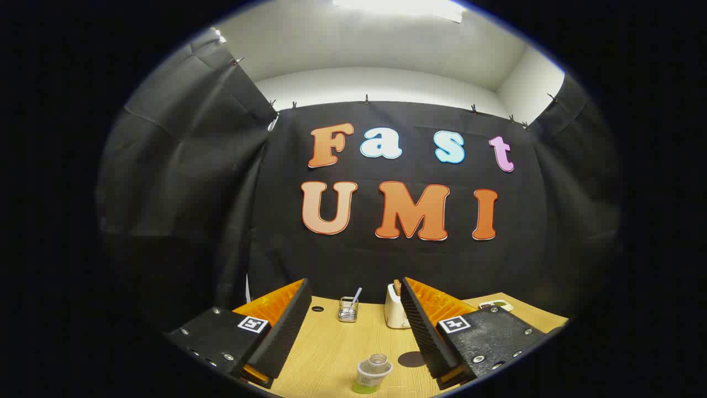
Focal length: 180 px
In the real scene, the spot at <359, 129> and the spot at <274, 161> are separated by 22.1 in, point to point.
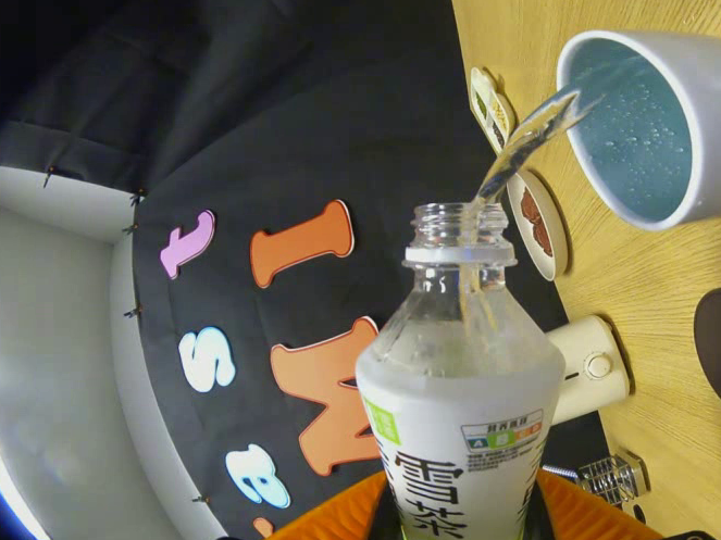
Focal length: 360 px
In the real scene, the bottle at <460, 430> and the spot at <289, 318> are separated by 31.3 in, point to point.
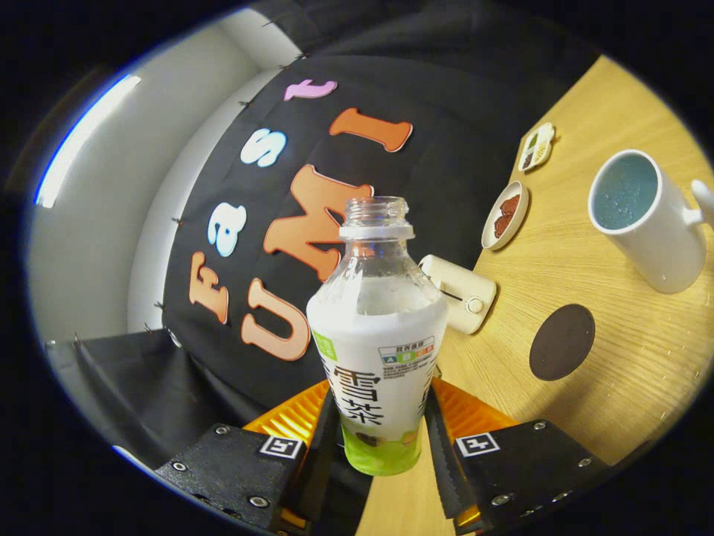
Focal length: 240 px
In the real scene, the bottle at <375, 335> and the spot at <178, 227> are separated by 55.1 in, point to point.
